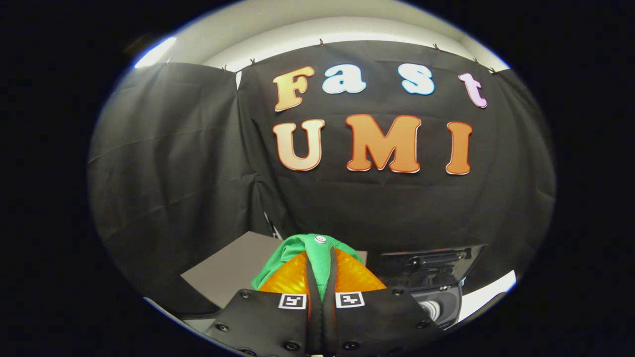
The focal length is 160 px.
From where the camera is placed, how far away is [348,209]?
0.94 meters

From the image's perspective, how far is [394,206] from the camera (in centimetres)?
84.0

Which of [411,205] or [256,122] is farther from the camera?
[256,122]

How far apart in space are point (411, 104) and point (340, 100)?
39.2 centimetres

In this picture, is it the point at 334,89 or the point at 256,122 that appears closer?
the point at 334,89

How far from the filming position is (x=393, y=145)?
75.3 centimetres

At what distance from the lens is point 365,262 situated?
0.38 meters

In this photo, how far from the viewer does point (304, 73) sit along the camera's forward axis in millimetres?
799

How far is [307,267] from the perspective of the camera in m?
0.10

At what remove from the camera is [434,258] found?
33.3cm

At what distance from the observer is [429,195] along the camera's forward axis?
0.75 meters

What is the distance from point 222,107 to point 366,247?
1.46 meters

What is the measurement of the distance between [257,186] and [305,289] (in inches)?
45.50

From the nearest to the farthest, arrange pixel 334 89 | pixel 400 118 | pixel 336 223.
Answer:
pixel 400 118
pixel 334 89
pixel 336 223

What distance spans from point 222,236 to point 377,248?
102.7cm

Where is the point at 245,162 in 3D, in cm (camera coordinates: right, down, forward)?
(-53.9, -18.5, 104.6)

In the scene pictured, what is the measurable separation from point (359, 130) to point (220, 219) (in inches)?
40.76

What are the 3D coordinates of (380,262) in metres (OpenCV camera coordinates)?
(0.162, 0.246, 0.384)

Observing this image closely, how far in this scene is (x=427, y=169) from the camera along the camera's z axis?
0.72 m

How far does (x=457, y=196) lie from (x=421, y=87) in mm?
734

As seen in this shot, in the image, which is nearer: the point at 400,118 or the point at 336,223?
the point at 400,118

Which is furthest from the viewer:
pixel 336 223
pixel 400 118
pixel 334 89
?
pixel 336 223

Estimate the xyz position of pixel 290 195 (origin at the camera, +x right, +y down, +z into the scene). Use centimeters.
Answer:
(-21.3, 8.1, 109.9)
